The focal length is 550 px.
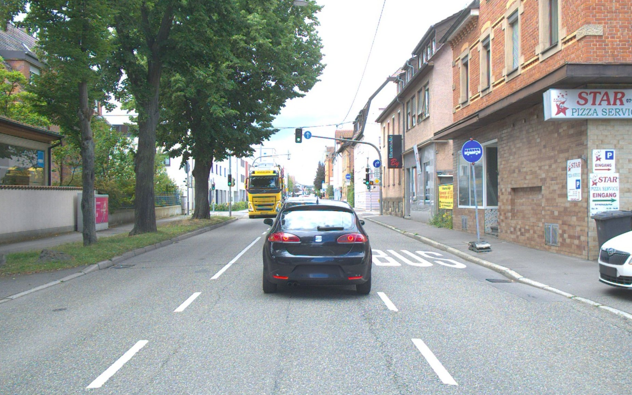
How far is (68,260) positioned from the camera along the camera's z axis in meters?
12.7

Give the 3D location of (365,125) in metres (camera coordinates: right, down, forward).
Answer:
(5.16, -7.11, 57.37)

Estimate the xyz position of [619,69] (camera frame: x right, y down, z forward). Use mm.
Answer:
(6282, -2526, 11367)

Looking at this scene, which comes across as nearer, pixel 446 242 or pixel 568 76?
pixel 568 76

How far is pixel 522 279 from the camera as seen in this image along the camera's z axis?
10801mm

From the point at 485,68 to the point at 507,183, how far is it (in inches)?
179

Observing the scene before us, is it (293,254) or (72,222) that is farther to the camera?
(72,222)

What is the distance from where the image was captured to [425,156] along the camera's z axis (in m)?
28.8

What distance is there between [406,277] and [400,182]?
86.6 feet

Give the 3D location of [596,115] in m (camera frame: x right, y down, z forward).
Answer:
(6.06, -1.70, 11.92)

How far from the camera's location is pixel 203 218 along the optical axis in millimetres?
30941

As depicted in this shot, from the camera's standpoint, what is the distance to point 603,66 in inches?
447

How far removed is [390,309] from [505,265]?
5.26 metres

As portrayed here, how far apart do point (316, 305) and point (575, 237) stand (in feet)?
25.5

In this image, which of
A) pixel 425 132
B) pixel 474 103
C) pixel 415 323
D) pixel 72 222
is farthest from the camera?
pixel 425 132

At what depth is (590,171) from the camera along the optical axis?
39.7 ft

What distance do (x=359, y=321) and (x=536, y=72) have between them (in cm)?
1074

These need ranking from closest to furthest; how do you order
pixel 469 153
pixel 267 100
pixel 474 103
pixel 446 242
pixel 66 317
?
pixel 66 317
pixel 469 153
pixel 446 242
pixel 474 103
pixel 267 100

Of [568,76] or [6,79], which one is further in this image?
[6,79]

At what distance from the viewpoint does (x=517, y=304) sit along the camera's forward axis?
809 centimetres

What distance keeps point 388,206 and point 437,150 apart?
49.2ft

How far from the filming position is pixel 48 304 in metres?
8.63

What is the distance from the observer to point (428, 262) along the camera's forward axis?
13.3 meters
